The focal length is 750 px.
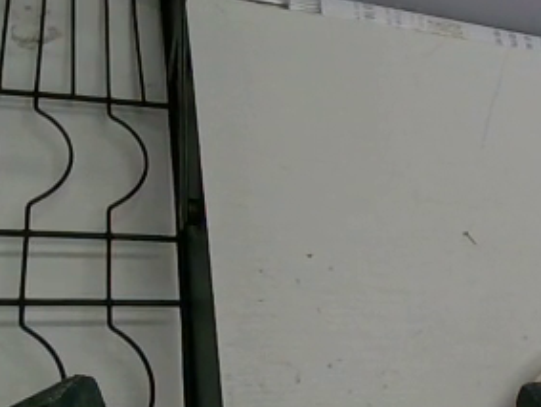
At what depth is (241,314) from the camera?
359 mm

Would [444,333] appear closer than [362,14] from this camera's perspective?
Yes

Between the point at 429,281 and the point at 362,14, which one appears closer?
the point at 429,281

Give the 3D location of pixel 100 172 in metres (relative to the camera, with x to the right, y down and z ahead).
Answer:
(-0.084, -0.014, 0.387)

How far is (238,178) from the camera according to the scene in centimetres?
41.0

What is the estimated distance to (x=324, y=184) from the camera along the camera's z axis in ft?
1.382

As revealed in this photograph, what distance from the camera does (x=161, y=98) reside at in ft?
1.409

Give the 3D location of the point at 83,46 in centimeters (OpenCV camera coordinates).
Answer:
(-10.2, -8.5, 44.0)

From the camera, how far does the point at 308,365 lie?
1.146ft

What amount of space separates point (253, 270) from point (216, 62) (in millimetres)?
145

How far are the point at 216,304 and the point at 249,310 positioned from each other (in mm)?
16

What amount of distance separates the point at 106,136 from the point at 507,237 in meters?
0.229

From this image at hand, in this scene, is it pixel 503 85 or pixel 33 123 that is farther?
pixel 503 85

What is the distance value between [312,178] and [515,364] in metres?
0.149

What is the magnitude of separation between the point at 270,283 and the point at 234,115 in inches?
4.38

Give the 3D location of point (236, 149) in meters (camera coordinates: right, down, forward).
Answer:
(-0.018, -0.028, 0.423)

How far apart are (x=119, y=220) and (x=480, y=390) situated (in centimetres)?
19.7

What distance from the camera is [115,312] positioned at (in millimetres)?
342

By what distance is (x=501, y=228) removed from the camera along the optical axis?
0.432 metres

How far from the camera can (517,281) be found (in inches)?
16.12

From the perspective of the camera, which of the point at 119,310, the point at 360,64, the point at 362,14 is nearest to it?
the point at 119,310

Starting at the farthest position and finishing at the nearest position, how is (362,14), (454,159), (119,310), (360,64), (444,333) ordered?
(362,14)
(360,64)
(454,159)
(444,333)
(119,310)

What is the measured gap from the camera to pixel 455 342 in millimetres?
375
